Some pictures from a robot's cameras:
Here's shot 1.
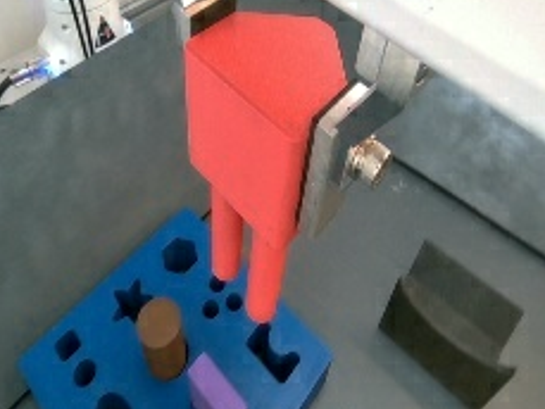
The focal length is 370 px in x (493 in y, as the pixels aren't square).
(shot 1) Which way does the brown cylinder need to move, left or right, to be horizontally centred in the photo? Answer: right
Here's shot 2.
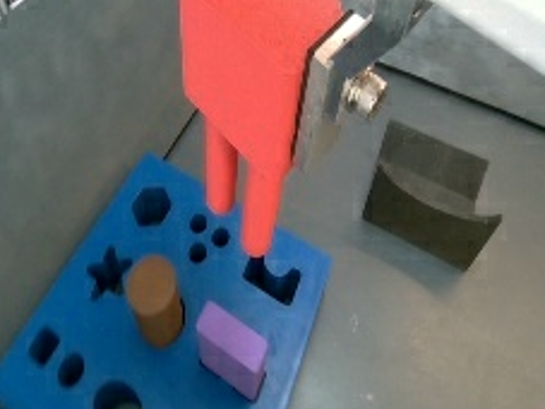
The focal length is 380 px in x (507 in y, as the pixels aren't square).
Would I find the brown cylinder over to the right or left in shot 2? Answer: left
